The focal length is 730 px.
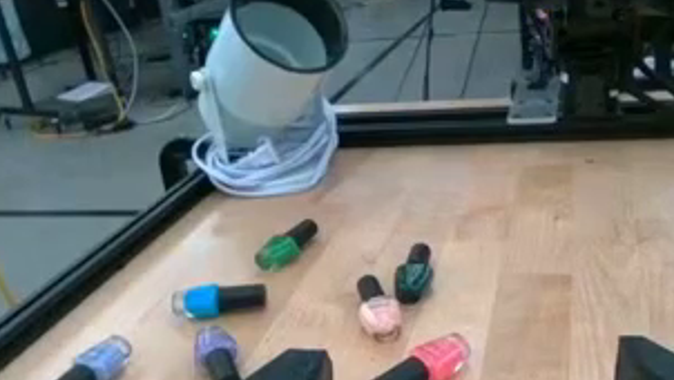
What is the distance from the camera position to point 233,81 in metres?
0.670

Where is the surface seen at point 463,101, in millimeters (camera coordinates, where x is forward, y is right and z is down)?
(834, 147, -101)

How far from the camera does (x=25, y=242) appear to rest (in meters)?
2.755

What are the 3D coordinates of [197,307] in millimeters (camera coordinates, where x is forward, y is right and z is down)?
(487, -92, 78)

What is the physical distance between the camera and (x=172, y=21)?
4.453 metres

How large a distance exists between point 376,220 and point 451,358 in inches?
9.35

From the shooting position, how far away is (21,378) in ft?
1.523

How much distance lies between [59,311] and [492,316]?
31.2 centimetres

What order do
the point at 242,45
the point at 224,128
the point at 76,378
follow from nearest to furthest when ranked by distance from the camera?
the point at 76,378, the point at 242,45, the point at 224,128

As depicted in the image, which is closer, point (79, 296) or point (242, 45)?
point (79, 296)

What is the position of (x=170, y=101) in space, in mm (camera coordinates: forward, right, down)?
(4368, -958, -508)

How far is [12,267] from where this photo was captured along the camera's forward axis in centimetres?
257.2

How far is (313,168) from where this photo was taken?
0.719 metres

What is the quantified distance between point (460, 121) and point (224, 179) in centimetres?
25.7

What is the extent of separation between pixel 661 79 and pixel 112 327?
57.9cm

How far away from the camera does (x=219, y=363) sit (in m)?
0.420

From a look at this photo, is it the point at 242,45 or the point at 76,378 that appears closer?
the point at 76,378

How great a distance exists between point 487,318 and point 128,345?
223 mm

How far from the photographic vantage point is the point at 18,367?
0.479 meters

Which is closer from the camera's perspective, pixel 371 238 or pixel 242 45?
pixel 371 238

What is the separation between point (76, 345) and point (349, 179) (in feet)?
1.020

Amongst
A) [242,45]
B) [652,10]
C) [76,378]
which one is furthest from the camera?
[242,45]

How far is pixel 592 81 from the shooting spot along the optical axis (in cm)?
71.5
